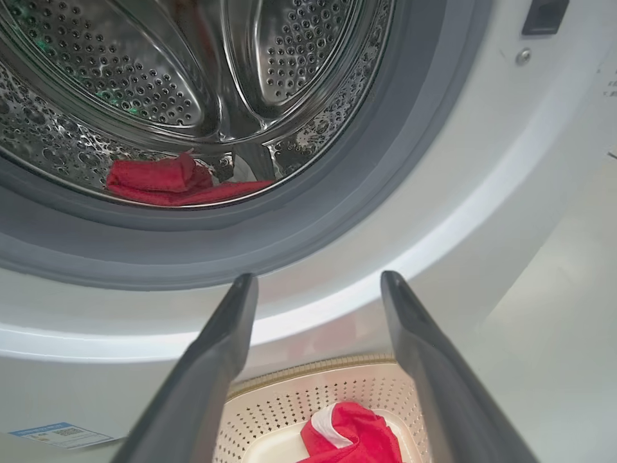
Along the viewing direction, how far away is the spot at pixel (135, 210), in cm?
24.2 cm
Measure how far the spot at pixel (54, 347) and the spot at pixel (479, 86) are from each other. [cm]
33.6 cm
Tell which is farther away: the spot at pixel (54, 347) or the spot at pixel (479, 86).
The spot at pixel (54, 347)
